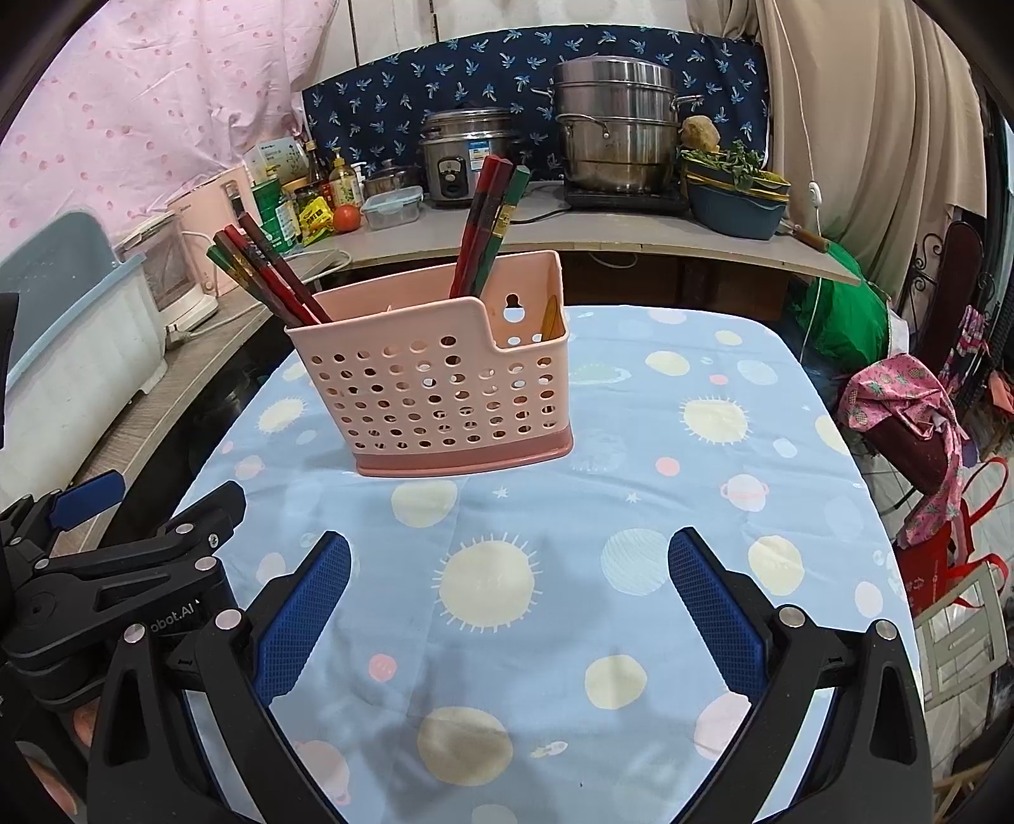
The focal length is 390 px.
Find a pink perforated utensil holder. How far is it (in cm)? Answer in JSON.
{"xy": [431, 385], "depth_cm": 25.6}
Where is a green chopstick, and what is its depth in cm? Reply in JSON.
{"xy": [523, 173], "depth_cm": 16.2}
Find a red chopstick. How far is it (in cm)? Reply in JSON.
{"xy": [248, 250], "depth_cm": 18.6}
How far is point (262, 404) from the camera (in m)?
0.422
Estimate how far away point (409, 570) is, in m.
0.251
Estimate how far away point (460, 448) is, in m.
0.297
